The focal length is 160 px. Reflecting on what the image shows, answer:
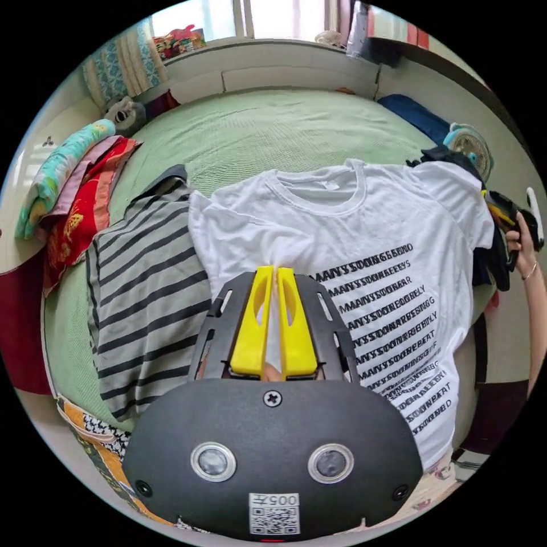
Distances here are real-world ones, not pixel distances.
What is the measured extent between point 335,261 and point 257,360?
0.201m

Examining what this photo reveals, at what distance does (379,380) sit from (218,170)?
1.597 feet

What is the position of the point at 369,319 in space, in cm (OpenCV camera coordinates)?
(13.7, 6.2, 20.3)

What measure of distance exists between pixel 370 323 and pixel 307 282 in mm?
162

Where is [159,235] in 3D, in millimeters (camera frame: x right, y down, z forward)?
(-166, -60, 192)

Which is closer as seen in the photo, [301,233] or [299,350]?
[299,350]

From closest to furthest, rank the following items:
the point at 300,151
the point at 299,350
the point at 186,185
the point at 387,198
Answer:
the point at 299,350
the point at 186,185
the point at 387,198
the point at 300,151

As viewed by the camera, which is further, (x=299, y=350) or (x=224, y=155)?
(x=224, y=155)

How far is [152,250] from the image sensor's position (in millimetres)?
187

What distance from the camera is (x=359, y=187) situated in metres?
0.266

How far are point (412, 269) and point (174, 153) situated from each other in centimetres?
67.6

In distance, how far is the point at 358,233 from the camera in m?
0.241

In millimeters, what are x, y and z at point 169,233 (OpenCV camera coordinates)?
(-147, -60, 191)

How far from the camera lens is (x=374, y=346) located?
193mm

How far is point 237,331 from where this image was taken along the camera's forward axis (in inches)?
3.03

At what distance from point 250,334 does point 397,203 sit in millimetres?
379

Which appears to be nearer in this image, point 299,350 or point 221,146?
point 299,350

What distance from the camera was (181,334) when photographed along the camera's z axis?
0.171m

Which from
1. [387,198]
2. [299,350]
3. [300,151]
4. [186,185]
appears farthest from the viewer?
[300,151]

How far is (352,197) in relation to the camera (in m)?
0.260

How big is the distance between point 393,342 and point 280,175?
0.343 meters

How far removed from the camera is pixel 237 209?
0.239 meters

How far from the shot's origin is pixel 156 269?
0.597 ft
